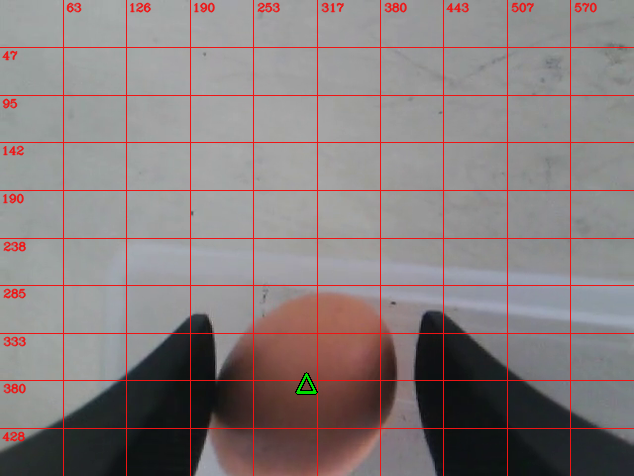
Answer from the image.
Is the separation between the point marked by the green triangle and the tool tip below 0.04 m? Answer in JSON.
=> {"answer": true}
